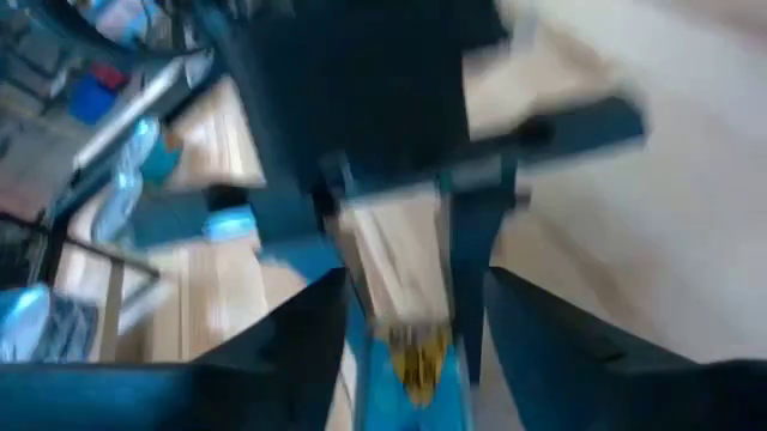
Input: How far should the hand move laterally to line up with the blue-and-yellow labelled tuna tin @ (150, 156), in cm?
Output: 27.8 centimetres to the left.
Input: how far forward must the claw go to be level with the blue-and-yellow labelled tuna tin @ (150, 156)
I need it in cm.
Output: Around 33.7 centimetres.
